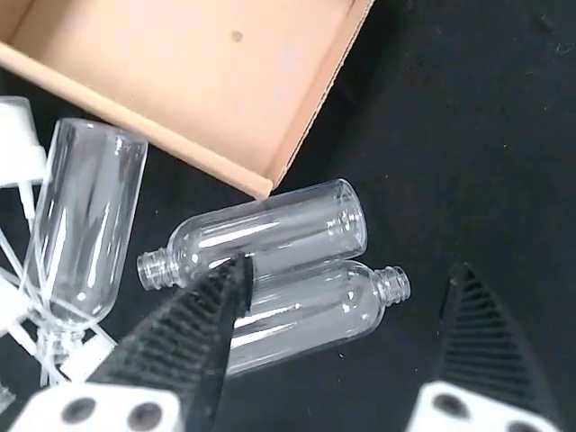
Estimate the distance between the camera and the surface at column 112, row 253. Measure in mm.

194 mm.

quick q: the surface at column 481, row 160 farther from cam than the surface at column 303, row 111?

Yes.

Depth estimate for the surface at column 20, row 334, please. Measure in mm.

204 mm.

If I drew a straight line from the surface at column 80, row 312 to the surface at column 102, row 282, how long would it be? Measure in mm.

17 mm.

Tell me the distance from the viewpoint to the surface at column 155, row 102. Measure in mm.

220 mm.

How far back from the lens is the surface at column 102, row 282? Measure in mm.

193 mm.

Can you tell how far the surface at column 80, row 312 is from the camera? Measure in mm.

192 mm.

